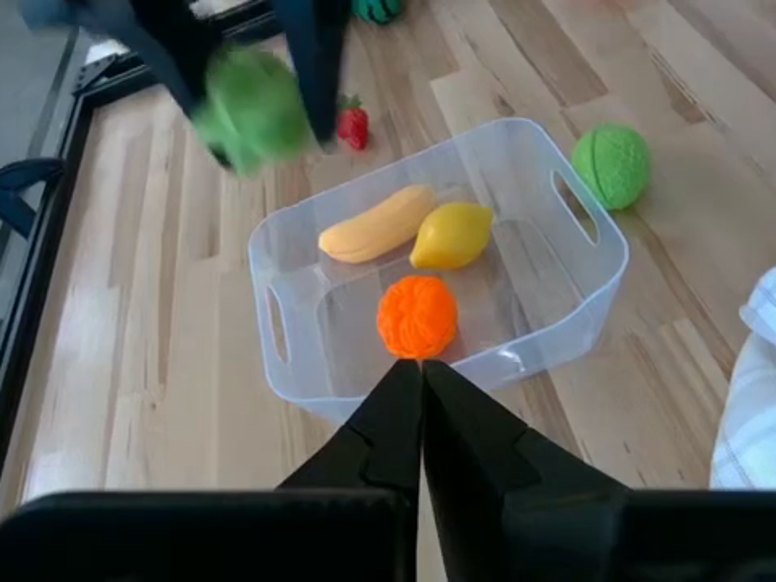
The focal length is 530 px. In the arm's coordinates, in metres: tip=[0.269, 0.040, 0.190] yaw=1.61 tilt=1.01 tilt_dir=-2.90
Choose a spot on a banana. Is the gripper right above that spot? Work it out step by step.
Banana: pixel (374, 223)
Spot straight below the gripper: (522, 554)
Gap right in the picture ≈ -0.069 m
Gap up in the picture ≈ 0.216 m
Picture right, in the arm's axes = (cos(yaw), sin(yaw)) = (cos(1.61), sin(1.61)) = (-0.039, 0.999)
Picture up, in the arm's axes = (-sin(yaw), cos(yaw)) = (-0.999, -0.039)
Move = gap right × picture right + gap up × picture up = -0.069 × (-0.039, 0.999) + 0.216 × (-0.999, -0.039) = (-0.213, -0.077) m
Goal = tip + move = (0.269, 0.040) + (-0.213, -0.077) = (0.056, -0.037) m
Distance to move = √((-0.213)² + (-0.077)²) = 0.226 m
Lined up (within 0.02 m)? 0.226 ≥ 0.02, so no
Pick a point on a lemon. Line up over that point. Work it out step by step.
Lemon: pixel (453, 235)
Spot straight below the gripper: (522, 554)
Gap right in the picture ≈ -0.013 m
Gap up in the picture ≈ 0.195 m
Picture right, in the arm's axes = (cos(yaw), sin(yaw)) = (cos(1.61), sin(1.61)) = (-0.039, 0.999)
Picture up, in the arm's axes = (-sin(yaw), cos(yaw)) = (-0.999, -0.039)
Move = gap right × picture right + gap up × picture up = -0.013 × (-0.039, 0.999) + 0.195 × (-0.999, -0.039) = (-0.194, -0.021) m
Goal = tip + move = (0.269, 0.040) + (-0.194, -0.021) = (0.075, 0.019) m
Distance to move = √((-0.194)² + (-0.021)²) = 0.195 m
Already lined up (within 0.02 m)? 0.195 ≥ 0.02, so no
